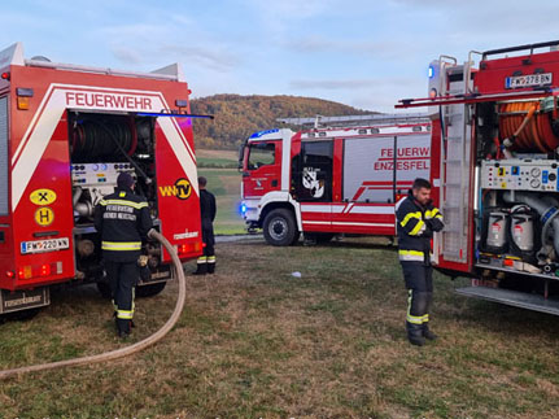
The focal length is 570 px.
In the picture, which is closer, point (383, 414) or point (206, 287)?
point (383, 414)

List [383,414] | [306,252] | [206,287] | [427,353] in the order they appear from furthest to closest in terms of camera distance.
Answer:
[306,252] → [206,287] → [427,353] → [383,414]

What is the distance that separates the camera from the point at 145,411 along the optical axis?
4.29 metres

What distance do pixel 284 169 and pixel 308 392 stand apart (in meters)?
9.97

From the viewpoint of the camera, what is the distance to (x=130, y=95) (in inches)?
257

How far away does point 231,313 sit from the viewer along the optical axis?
23.5ft

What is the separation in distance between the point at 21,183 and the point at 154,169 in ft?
5.43

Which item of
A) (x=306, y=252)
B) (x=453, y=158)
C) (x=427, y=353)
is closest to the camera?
(x=427, y=353)

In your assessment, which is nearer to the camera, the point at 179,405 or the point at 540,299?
the point at 179,405

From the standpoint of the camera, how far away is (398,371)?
204 inches

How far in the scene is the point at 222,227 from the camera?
2592 centimetres

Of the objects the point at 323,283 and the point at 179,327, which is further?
the point at 323,283

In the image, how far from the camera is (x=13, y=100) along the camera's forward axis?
5.65m

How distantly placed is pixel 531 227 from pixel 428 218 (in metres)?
1.27

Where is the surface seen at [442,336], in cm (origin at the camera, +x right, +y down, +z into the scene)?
(176, 136, 627)

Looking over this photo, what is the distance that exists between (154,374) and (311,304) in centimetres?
307

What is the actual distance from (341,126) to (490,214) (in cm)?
762

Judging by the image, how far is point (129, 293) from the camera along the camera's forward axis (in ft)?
20.3

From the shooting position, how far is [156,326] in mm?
6600

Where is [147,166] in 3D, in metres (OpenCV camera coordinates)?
(-1.71, -0.56, 7.30)

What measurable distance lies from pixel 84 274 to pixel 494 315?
4963 mm

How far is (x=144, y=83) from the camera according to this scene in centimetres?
671

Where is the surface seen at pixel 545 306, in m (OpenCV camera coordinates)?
(2.68, 0.97, 5.87)
